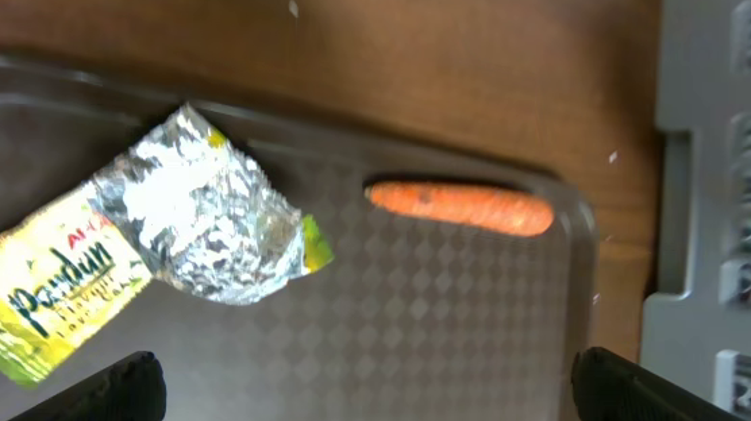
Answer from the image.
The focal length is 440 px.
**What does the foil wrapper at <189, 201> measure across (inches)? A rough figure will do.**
3in.

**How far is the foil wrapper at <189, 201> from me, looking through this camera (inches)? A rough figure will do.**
7in.

